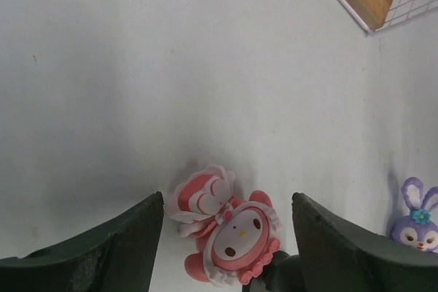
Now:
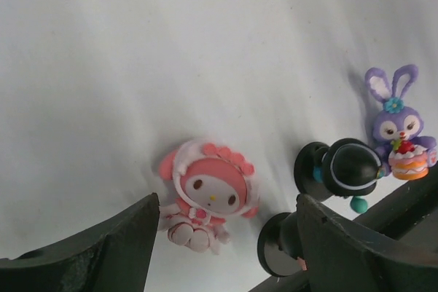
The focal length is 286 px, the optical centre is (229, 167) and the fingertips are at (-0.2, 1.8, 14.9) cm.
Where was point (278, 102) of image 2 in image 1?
[327, 178]
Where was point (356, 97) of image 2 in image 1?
[388, 196]
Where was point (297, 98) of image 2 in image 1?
[343, 180]
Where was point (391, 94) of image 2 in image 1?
[421, 205]
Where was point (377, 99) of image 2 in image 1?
[407, 205]
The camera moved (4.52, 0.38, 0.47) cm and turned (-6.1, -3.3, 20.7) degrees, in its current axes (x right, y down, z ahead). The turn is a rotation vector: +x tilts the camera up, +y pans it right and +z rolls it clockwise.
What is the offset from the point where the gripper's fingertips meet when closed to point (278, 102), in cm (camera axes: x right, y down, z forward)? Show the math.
Match in image 1: (327, 178)
Lens distortion: small
Corrected for the turn = (327, 178) rotated by (6.1, 3.3, -20.7) degrees = (338, 109)
Disparity in x = 338 - 278 = 60 px
Pixels from centre = 338 - 229 = 109 px
Depth = (focal length * move right - pixels from centre * move ahead) / disparity = (286 * 4.52 - 109 * 0.47) / 60 = (1292.72 - 51.23) / 60 = 1241.49 / 60 = 20.7 cm
Right of the camera = (x - centre x) * depth / focal length = (278 - 229) * 20.7 / 286 = 3.5 cm
Down from the camera = (y - centre y) * depth / focal length = (102 - 167) * 20.7 / 286 = -4.7 cm
Offset = (right, down, depth) - fingertips = (3.5, -4.7, 20.7) - (-0.2, 1.8, 14.9) = (3.7, -6.5, 5.8) cm
Is that point where the fingertips would close? no
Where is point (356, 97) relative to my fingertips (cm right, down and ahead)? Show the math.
Match in image 1: (388, 196)
Lens distortion: small
Corrected for the turn = (388, 196) rotated by (6.1, 3.3, -20.7) degrees = (405, 103)
Disparity in x = 405 - 356 = 49 px
Pixels from centre = 405 - 229 = 176 px
Depth = (focal length * move right - pixels from centre * move ahead) / disparity = (286 * 4.52 - 176 * 0.47) / 49 = (1292.72 - 82.72) / 49 = 1210 / 49 = 24.7 cm
Right of the camera = (x - centre x) * depth / focal length = (356 - 229) * 24.7 / 286 = 11.0 cm
Down from the camera = (y - centre y) * depth / focal length = (97 - 167) * 24.7 / 286 = -6.0 cm
Offset = (right, down, depth) - fingertips = (11.0, -6.0, 24.7) - (-0.2, 1.8, 14.9) = (11.2, -7.8, 9.8) cm
Is that point where the fingertips would close? no
